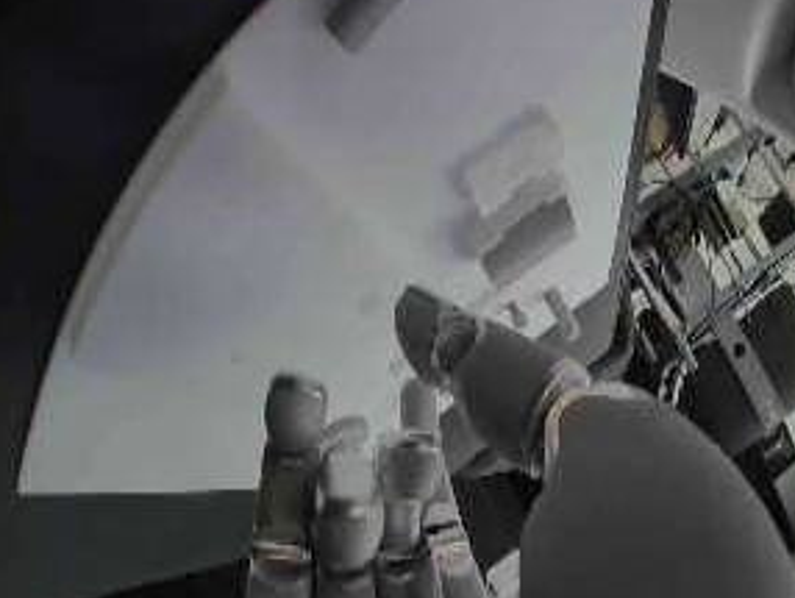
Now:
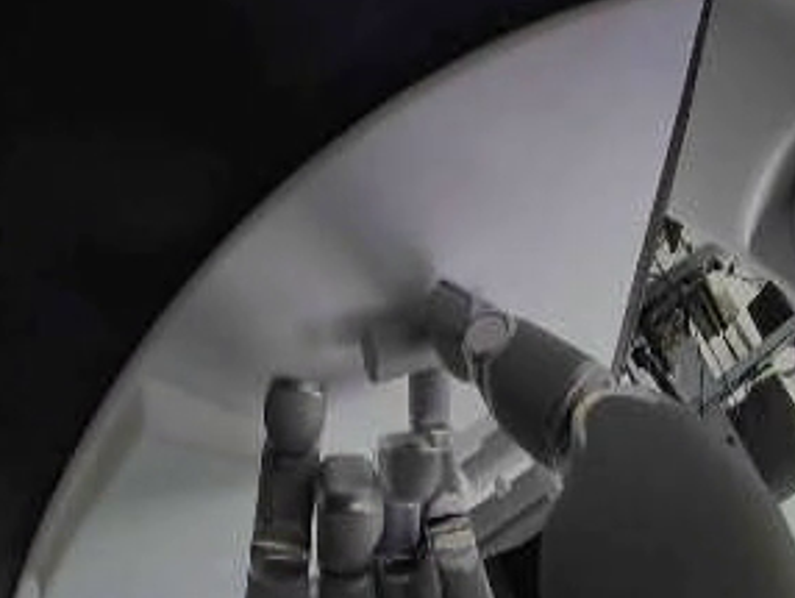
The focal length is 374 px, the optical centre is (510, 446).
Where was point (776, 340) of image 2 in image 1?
[787, 249]
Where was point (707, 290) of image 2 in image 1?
[716, 199]
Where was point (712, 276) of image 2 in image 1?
[721, 185]
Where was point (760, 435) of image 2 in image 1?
[770, 343]
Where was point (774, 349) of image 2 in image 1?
[784, 256]
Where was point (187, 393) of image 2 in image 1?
[252, 104]
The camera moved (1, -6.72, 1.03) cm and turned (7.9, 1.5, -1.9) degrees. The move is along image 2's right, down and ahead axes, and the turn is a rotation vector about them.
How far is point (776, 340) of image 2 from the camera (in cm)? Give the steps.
Same point in image 1: (787, 249)
Lens distortion: too large to triangulate
Estimated depth ≈ 104.1 cm
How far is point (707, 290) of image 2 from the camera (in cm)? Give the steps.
Same point in image 1: (716, 199)
Lens distortion: too large to triangulate
Estimated depth ≈ 114.8 cm
